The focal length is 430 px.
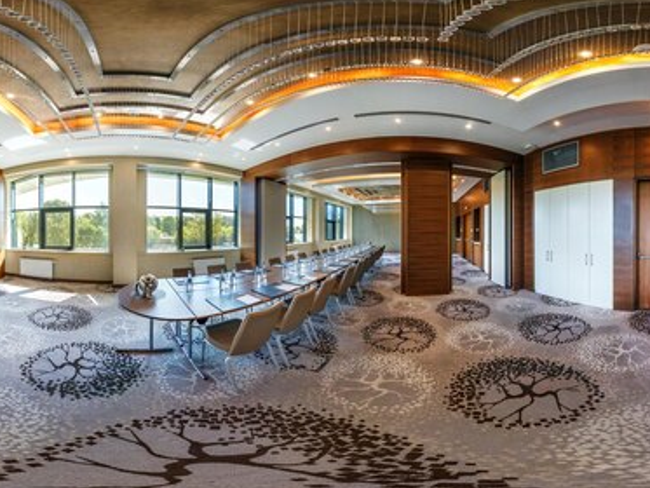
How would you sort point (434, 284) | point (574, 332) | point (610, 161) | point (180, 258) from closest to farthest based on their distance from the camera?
point (574, 332) → point (610, 161) → point (434, 284) → point (180, 258)

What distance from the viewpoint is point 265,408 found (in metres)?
3.11

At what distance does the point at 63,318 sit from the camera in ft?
19.4

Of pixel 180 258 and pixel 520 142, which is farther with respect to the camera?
pixel 180 258

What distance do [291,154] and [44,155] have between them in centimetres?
511

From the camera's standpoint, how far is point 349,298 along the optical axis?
720cm

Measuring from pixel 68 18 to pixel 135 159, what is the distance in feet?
19.7

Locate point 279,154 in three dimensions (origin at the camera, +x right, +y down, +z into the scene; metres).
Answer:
(-0.94, -1.85, 8.86)

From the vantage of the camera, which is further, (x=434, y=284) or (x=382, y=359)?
(x=434, y=284)

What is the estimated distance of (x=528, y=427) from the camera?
9.40 ft

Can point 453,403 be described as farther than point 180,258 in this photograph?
No

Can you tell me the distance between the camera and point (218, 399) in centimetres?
324

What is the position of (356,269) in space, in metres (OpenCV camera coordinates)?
(0.51, 0.42, 7.30)

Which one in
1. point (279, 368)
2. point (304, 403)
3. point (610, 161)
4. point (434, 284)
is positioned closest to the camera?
point (304, 403)

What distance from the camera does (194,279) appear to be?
17.9ft

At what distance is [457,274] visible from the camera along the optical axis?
10915 millimetres

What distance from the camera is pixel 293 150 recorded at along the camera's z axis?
8642mm

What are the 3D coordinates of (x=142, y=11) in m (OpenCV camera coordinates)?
(-1.48, -1.87, 3.41)

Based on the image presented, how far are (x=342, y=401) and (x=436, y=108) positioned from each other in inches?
168

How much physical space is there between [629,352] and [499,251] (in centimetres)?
476

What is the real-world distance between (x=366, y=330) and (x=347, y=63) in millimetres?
3048

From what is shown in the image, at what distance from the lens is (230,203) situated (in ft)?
35.9

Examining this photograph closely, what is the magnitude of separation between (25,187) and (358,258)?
7.85 metres
